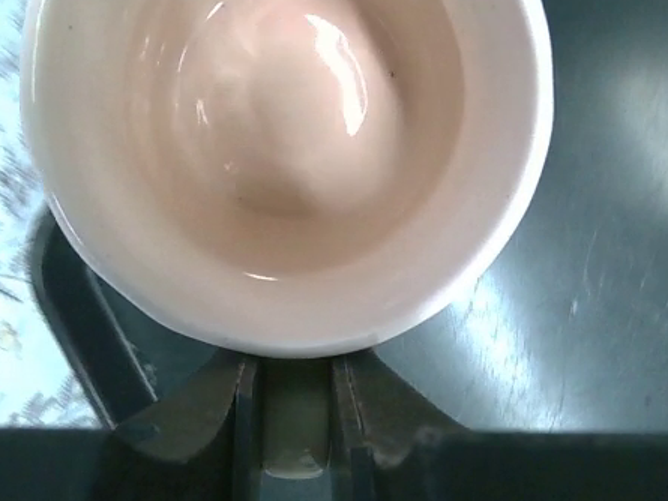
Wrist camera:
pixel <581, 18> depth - 25.2 cm
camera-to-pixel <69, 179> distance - 9.7 cm
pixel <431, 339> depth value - 26.0 cm
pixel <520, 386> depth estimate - 26.0 cm
